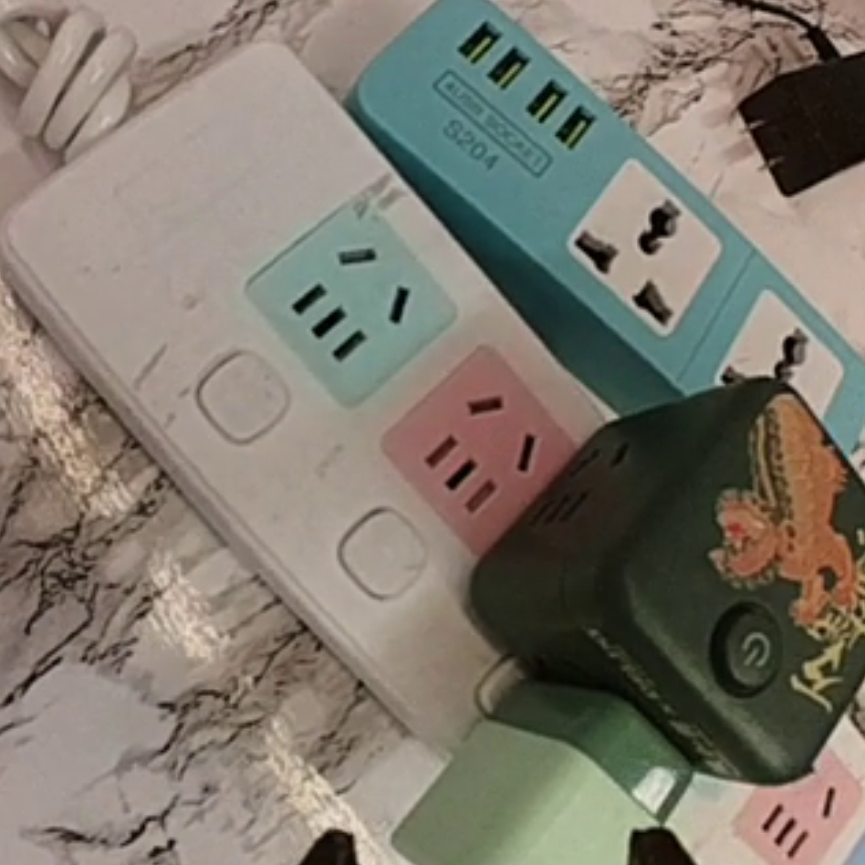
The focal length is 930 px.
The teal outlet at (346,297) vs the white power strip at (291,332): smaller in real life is the teal outlet.
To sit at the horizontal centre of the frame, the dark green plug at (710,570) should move left.
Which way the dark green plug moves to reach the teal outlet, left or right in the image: left.
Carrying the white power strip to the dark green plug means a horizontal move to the right in the frame.
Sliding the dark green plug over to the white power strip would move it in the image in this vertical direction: up.
